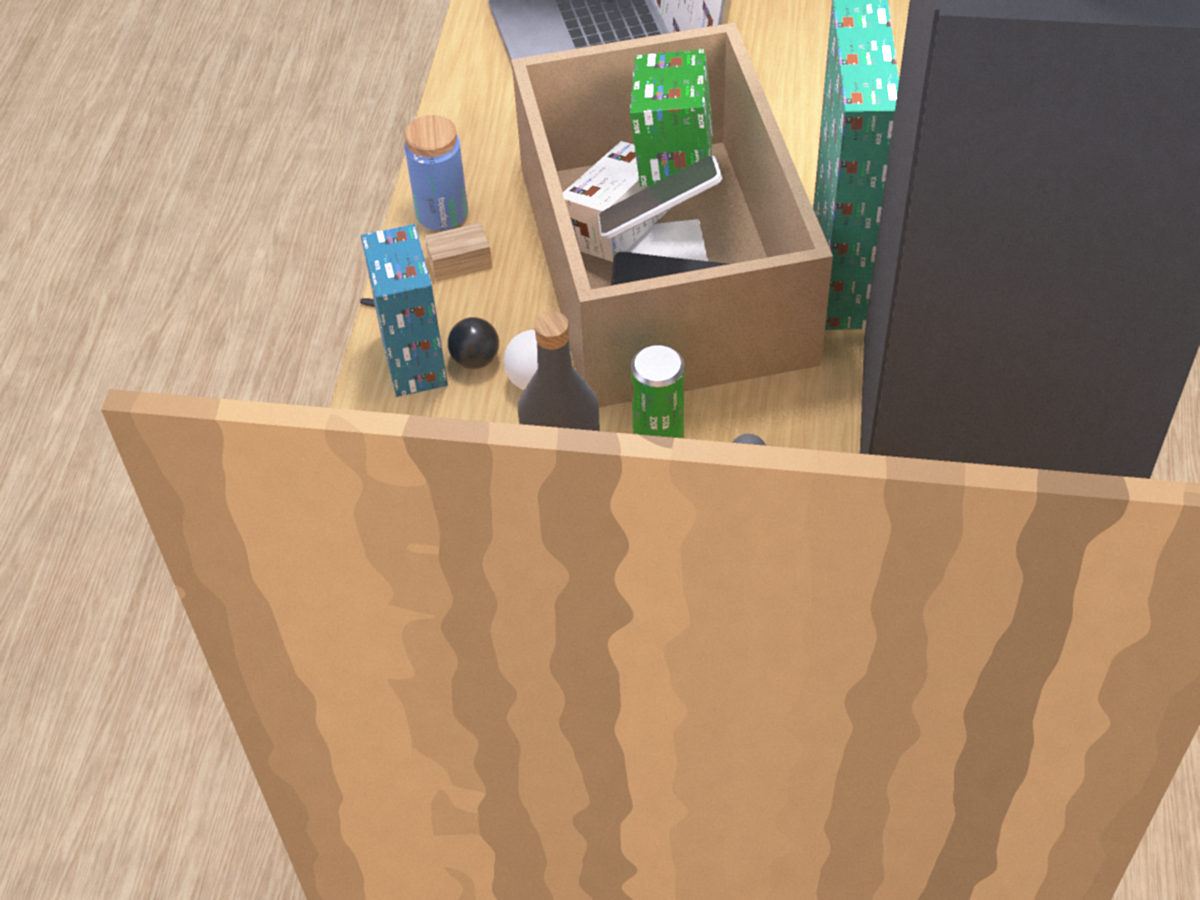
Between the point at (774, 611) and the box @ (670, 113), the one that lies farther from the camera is the box @ (670, 113).
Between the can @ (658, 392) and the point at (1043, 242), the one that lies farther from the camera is the can @ (658, 392).
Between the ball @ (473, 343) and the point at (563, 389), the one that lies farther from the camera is the ball @ (473, 343).
